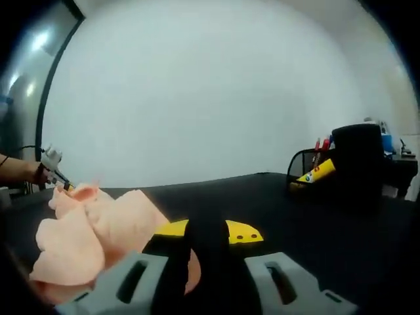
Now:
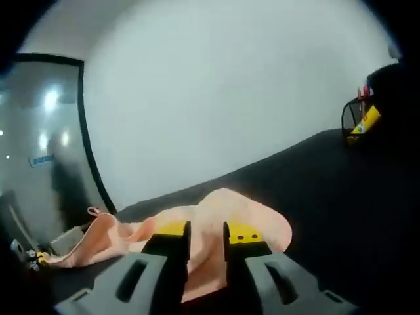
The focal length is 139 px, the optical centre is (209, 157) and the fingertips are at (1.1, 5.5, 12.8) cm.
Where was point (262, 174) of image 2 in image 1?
[182, 196]
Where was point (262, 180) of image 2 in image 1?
[180, 201]
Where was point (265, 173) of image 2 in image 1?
[187, 196]
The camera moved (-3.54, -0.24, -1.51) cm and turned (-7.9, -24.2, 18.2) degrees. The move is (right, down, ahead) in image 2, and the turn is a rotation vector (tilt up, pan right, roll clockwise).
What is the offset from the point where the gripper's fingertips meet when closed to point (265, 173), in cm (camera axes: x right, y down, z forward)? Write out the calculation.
In image 1: (187, 196)
Lens distortion: small
Without the rotation = (187, 196) rotated by (7.9, 24.2, -18.2) degrees = (256, 173)
Parallax in x = 256 - 265 = -9 px, too small to triangulate
Depth: about 34.7 cm
Right of the camera: about 15.0 cm
Down from the camera: about 4.2 cm
Offset = (right, down, depth) - fingertips = (15.0, 4.2, 34.7) - (1.1, 5.5, 12.8) = (13.9, -1.3, 21.9) cm
Would the fingertips close on that exact spot? no
